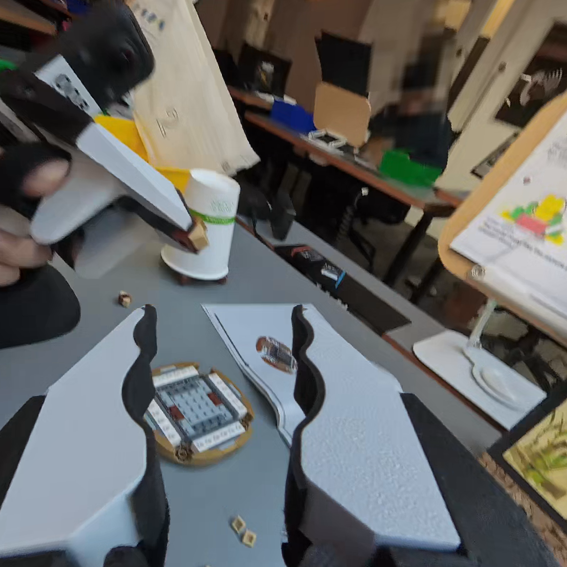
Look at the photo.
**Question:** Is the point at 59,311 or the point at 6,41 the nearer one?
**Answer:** The point at 59,311.

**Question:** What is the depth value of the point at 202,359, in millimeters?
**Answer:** Roughly 389 mm.

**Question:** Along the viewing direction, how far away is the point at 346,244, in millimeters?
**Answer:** Roughly 3361 mm.

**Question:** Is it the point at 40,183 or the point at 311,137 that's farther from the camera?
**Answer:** The point at 311,137.

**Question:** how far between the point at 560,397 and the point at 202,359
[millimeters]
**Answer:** Roughly 322 mm.

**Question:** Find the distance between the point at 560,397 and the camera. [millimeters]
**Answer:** Roughly 362 mm.

